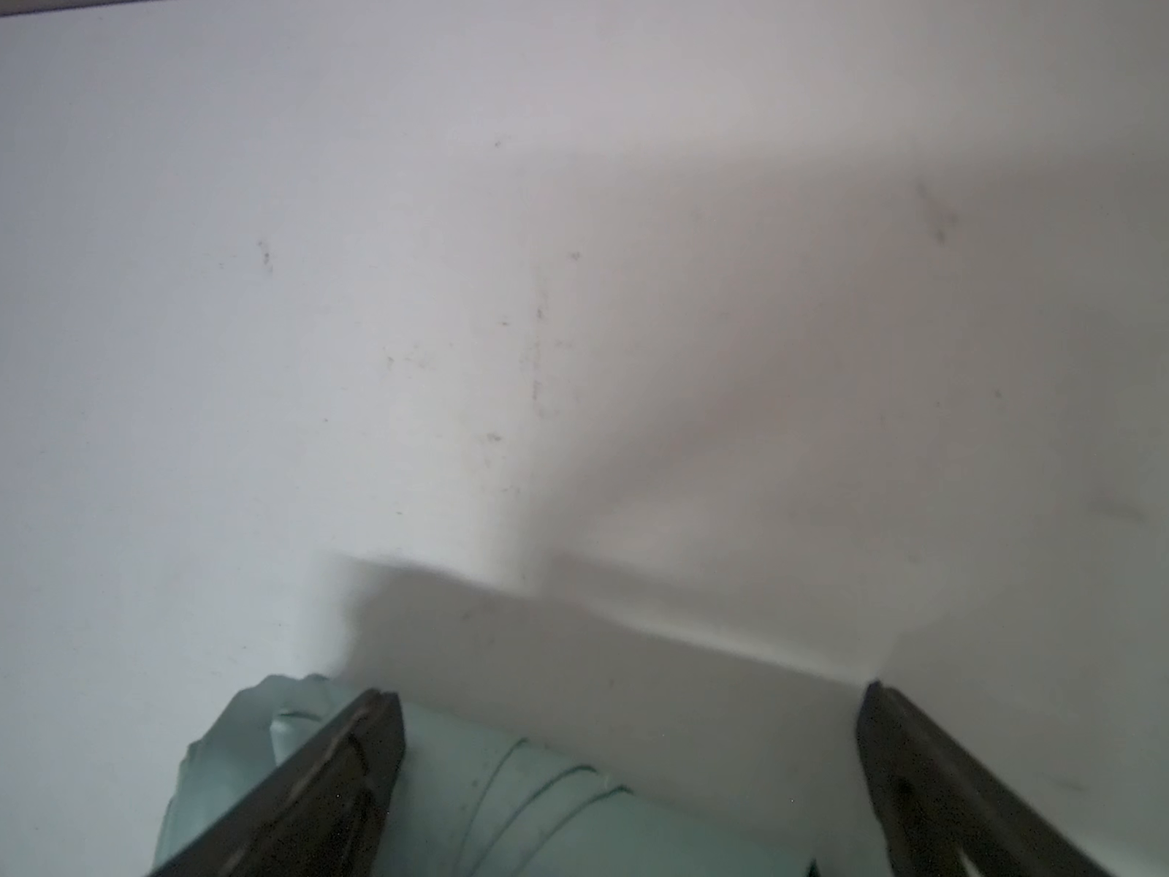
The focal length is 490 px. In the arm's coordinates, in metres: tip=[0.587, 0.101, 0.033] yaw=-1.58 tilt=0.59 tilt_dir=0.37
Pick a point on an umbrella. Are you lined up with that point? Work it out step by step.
Umbrella: pixel (530, 805)
Going straight down, the gripper lands at: (644, 681)
Gap right in the image ~ -0.017 m
Gap up in the image ~ -0.015 m
Image right, in the arm's axes = (cos(yaw), sin(yaw)) = (cos(-1.58), sin(-1.58)) = (-0.009, -1.000)
Image up, in the arm's axes = (-sin(yaw), cos(yaw)) = (1.000, -0.009)
Move = gap right * image right + gap up * image up = -0.017 * (-0.009, -1.000) + (-0.015) * (1.000, -0.009) = (-0.015, 0.017) m
Target = tip + move = (0.587, 0.101) + (-0.015, 0.017) = (0.572, 0.118) m
Length of the move = sqrt((-0.015)**2 + 0.017**2) = 0.023 m
Lined up (within 0.02 m)? 0.023 >= 0.02, so no
